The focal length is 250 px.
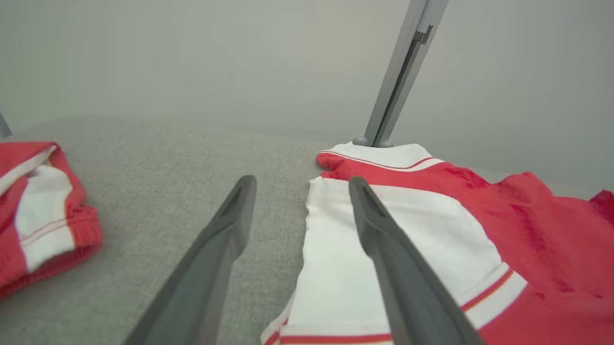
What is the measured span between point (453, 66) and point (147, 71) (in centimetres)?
67.0

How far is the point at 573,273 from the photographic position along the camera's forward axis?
0.183 metres

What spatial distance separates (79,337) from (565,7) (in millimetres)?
786

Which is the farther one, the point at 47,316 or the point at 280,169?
the point at 280,169

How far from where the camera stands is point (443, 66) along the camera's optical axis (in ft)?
1.664

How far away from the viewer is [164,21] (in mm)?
479

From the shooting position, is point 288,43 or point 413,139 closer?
point 288,43

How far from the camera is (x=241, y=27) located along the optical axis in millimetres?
480

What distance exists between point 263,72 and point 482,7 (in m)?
0.447

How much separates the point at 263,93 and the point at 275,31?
13.1 centimetres

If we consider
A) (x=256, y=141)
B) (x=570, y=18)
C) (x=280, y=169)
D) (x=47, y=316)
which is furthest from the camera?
(x=570, y=18)

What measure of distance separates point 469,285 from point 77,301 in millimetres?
238

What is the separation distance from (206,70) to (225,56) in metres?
0.058

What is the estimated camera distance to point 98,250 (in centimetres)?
16.1

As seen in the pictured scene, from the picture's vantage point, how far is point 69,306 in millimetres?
133

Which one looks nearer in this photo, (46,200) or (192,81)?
(46,200)

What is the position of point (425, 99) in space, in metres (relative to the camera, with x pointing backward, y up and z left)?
(-0.553, 0.168, -0.274)

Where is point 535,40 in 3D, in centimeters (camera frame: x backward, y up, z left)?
(-45.8, 26.6, -46.0)

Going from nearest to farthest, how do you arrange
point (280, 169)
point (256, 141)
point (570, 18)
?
point (280, 169)
point (256, 141)
point (570, 18)

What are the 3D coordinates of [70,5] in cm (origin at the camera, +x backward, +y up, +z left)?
(-46.5, 33.7, 48.0)

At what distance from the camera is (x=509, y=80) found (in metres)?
0.509

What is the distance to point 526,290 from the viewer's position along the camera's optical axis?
0.161 m

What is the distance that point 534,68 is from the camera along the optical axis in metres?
0.489
